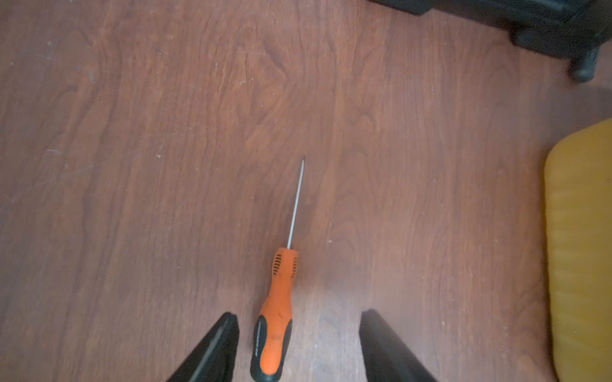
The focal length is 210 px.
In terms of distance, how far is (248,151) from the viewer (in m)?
0.180

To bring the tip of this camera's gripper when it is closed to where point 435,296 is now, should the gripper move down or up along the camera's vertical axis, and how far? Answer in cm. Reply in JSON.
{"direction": "down", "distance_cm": 2.9}

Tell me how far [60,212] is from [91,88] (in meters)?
0.096

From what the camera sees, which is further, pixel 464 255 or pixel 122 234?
pixel 464 255

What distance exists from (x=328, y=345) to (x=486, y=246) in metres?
0.160

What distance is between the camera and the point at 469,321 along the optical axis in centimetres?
18.0

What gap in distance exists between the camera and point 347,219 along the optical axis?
0.181m

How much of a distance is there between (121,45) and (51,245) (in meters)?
0.160

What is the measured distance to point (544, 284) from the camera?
0.620 ft

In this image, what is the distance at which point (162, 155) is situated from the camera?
0.174 metres

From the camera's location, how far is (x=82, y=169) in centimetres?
16.7

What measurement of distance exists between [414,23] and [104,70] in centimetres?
28.6

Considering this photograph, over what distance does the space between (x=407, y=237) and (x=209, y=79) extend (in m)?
0.214

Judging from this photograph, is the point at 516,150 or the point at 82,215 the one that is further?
the point at 516,150

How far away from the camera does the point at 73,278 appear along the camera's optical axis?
6.15 inches

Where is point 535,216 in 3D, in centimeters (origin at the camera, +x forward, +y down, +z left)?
(19.7, 1.8, -21.5)

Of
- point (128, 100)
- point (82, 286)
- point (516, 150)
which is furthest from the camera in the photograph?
point (516, 150)

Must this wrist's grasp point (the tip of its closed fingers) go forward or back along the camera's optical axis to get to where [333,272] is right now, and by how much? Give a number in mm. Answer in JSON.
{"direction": "forward", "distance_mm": 79}

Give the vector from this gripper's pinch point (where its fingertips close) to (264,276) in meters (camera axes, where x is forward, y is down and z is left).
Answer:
(0.074, 0.009, 0.029)

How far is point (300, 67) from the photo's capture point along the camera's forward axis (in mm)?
195

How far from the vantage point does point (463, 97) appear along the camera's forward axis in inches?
8.14

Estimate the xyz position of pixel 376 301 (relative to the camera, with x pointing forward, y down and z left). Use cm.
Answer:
(17.5, 8.1, -6.2)

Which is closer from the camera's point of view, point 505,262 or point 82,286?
point 82,286

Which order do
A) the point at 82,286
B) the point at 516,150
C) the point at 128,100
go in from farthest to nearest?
the point at 516,150 > the point at 128,100 > the point at 82,286

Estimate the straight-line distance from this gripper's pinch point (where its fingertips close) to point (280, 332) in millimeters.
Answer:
61

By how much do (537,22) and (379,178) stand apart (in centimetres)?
18.8

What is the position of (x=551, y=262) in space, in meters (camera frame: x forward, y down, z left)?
(0.181, 0.052, -0.212)
